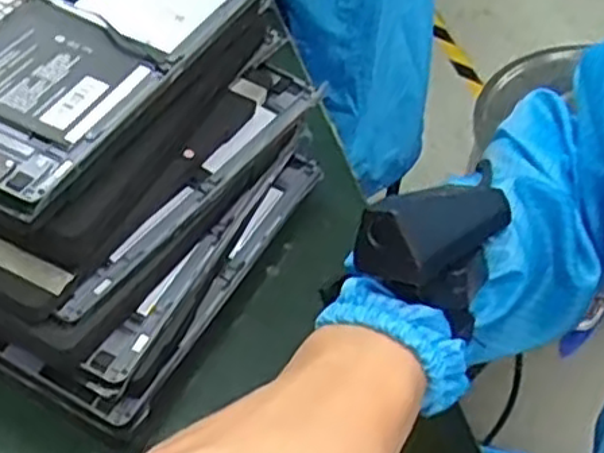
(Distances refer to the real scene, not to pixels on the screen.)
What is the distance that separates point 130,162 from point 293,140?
0.165 m

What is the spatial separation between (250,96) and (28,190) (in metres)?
0.220

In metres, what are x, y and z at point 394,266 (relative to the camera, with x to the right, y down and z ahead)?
(0.036, 0.016, 0.314)

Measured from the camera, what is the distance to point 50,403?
1.438 feet

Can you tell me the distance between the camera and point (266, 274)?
1.806 ft

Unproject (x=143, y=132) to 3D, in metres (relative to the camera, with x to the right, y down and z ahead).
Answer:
(-0.088, -0.052, 0.433)

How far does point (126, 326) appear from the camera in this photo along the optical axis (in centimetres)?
44.4

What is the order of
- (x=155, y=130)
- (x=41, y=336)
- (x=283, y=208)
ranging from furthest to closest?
(x=283, y=208), (x=155, y=130), (x=41, y=336)

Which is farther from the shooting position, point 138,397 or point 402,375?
point 138,397

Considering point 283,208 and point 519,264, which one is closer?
point 519,264

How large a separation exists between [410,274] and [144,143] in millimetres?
193

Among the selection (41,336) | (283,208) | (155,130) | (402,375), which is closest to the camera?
(402,375)

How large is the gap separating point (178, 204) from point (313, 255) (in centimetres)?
14.0

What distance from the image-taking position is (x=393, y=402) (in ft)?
0.952

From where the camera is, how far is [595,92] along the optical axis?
1.271 feet

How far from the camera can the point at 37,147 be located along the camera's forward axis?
1.250 ft

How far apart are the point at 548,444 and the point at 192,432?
1.058 meters

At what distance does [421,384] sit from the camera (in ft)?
0.996

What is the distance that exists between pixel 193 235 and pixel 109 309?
0.077m

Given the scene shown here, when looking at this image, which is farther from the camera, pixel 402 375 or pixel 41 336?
pixel 41 336

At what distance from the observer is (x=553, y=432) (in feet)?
3.957

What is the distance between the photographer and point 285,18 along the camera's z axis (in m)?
0.866

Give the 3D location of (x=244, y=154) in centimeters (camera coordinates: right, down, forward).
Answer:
(-3.8, -4.7, 51.5)
